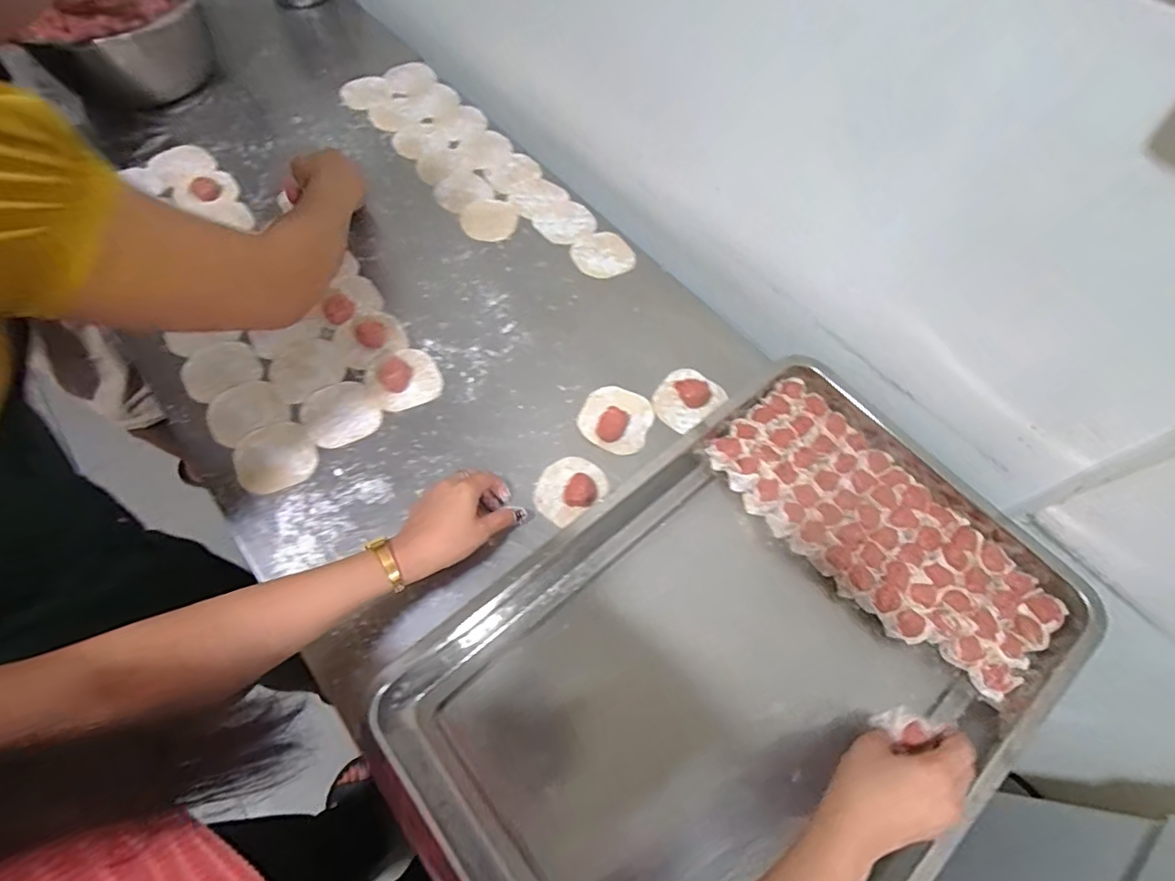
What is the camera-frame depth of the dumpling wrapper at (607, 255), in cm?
74.5
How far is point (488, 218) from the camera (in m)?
0.764
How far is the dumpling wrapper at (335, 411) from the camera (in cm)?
61.6
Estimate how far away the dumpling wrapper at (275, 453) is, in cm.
59.0
